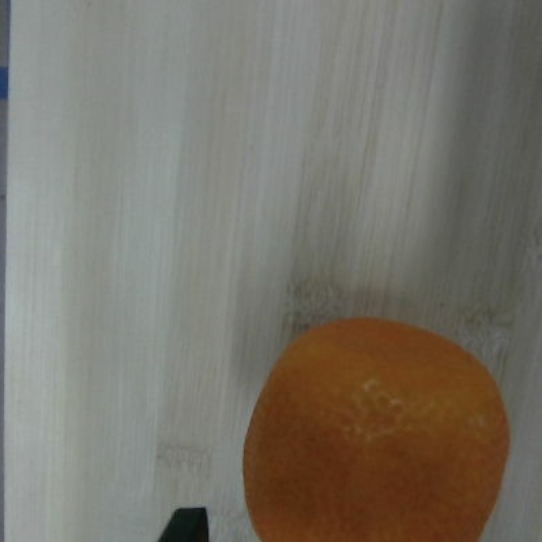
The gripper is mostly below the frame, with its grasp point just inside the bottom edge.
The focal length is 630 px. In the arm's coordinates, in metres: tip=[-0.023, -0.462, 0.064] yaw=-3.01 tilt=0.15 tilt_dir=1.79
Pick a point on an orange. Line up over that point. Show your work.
Orange: at (377, 456)
Going straight down, the gripper lands at: (395, 522)
Error right in the image ~ -0.005 m
Error up in the image ~ 0.024 m
Image right, in the arm's axes = (cos(yaw), sin(yaw)) = (cos(-3.01), sin(-3.01)) = (-0.991, -0.131)
Image up, in the arm's axes = (-sin(yaw), cos(yaw)) = (0.131, -0.991)
Move = error right * image right + error up * image up = -0.005 * (-0.991, -0.131) + 0.024 * (0.131, -0.991) = (0.008, -0.023) m
Goal = tip + move = (-0.023, -0.462) + (0.008, -0.023) = (-0.015, -0.485) m
Distance to move = sqrt(0.008**2 + (-0.023)**2) = 0.024 m
Lined up before moving (within 0.02 m)? 0.024 >= 0.02, so no
